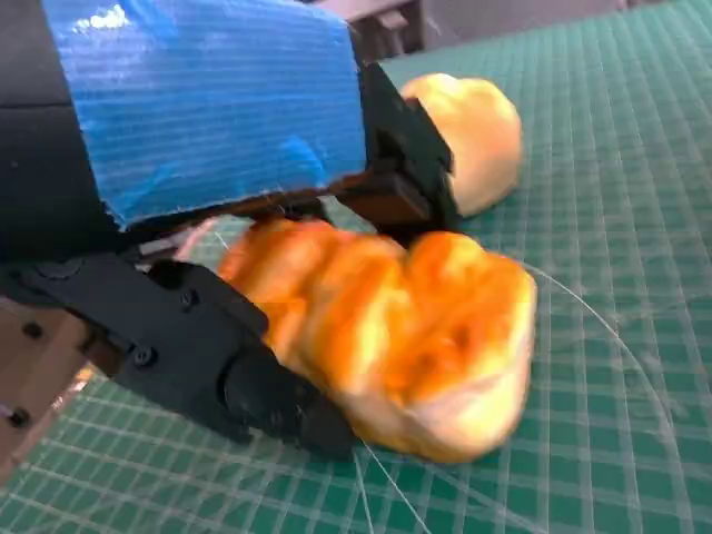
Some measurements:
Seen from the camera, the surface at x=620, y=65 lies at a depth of 0.241 m.
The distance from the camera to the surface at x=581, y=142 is 0.199 m.
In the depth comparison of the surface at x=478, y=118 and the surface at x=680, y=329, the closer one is the surface at x=680, y=329.
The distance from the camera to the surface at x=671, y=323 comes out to 0.123 m.
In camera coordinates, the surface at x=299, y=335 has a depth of 0.114 m.
